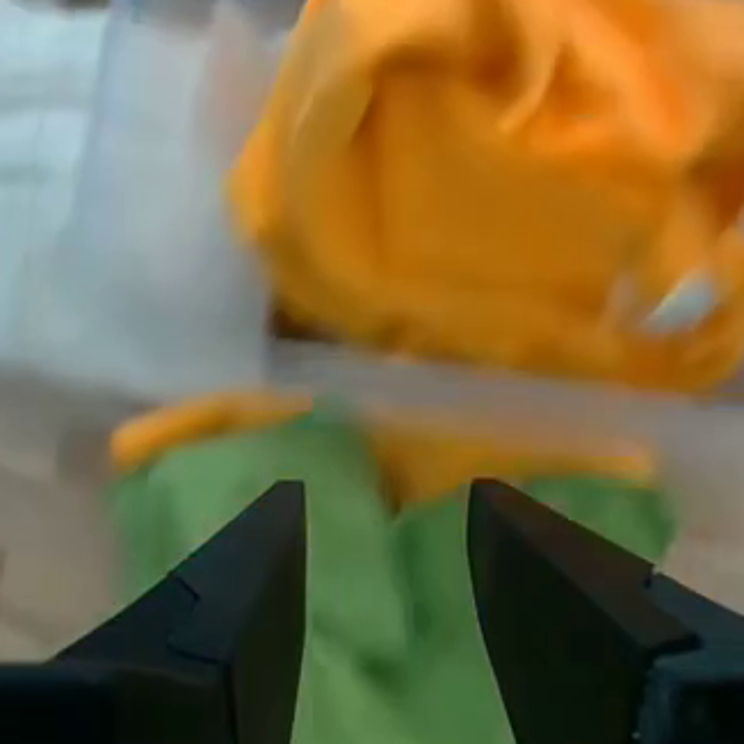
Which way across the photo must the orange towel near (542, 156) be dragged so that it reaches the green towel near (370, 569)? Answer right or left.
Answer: Left.
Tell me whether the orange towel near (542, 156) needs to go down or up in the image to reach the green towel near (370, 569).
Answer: Down.
